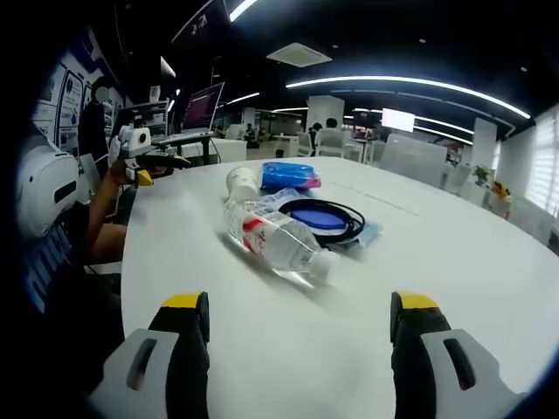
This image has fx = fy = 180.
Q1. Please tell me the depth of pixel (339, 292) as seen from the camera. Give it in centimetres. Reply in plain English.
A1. Around 18.2 cm.

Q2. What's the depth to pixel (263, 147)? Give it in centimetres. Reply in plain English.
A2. It's 504.9 cm away.

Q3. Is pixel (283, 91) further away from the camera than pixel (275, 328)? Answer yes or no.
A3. Yes.

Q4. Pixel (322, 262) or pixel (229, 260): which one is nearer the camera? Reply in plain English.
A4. Pixel (322, 262) is closer to the camera.

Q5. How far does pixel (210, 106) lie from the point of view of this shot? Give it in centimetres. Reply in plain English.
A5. Roughly 67.2 cm from the viewpoint.

